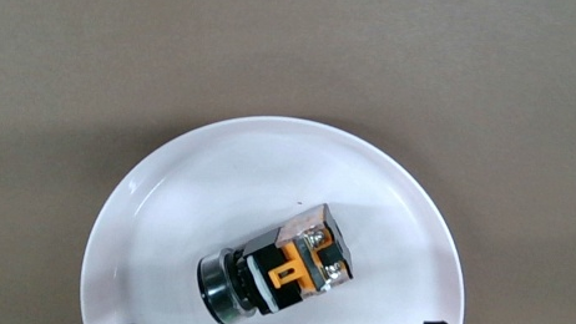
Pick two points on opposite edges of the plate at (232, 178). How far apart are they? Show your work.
Real size ≈ 18.3 cm
Edges: (81, 278), (462, 289)
Size in the image = √((462 − 81)² + (289 − 278)²) = 381 px
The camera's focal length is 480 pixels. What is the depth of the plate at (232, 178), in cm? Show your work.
Distance = focal length × real size ÷ size in the image = 480 × 18.3 ÷ 381 = 23.1 cm
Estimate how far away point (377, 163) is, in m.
0.227
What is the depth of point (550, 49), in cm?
22.7
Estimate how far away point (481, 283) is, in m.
0.246
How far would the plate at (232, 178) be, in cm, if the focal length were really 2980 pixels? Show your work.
Distance = focal length × real size ÷ size in the image = 2980 × 18.3 ÷ 381 = 143.1 cm
